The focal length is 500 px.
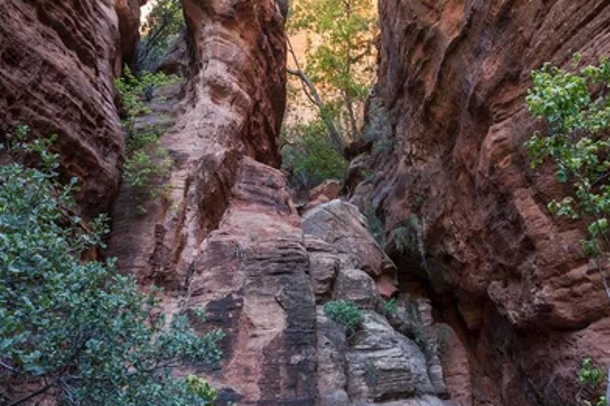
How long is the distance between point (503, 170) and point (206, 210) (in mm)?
7143

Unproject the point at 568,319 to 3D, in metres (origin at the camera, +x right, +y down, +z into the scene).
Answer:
(5.01, 2.21, 9.20)

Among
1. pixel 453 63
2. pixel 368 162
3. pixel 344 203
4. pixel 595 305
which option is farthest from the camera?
pixel 368 162

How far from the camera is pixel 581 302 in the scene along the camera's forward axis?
29.3 ft

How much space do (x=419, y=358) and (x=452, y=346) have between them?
2.47m

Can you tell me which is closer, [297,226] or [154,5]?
[297,226]

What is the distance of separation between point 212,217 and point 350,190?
11.1 meters

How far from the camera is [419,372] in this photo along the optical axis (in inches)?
491

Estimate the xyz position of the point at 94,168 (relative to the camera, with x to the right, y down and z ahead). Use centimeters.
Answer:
(-432, -71, 1062)

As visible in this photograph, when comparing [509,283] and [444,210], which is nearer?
[509,283]

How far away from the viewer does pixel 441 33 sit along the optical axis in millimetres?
13299

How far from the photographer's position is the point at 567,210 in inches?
231

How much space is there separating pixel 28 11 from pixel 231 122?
6.17 meters

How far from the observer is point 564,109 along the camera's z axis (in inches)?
213

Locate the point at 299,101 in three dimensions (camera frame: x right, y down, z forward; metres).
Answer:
(-0.28, -6.10, 30.15)

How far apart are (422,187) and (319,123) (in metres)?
13.1

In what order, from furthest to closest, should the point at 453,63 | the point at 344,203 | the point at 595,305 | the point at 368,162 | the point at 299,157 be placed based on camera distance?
the point at 299,157
the point at 368,162
the point at 344,203
the point at 453,63
the point at 595,305

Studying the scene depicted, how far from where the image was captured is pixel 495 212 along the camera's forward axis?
1139cm

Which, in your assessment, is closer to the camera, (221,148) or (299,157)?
(221,148)

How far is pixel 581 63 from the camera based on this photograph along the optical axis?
28.8ft

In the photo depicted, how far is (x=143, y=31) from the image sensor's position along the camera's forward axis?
22.6 m

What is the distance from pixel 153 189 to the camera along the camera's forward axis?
11908 mm

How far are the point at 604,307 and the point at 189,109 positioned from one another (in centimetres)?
1162
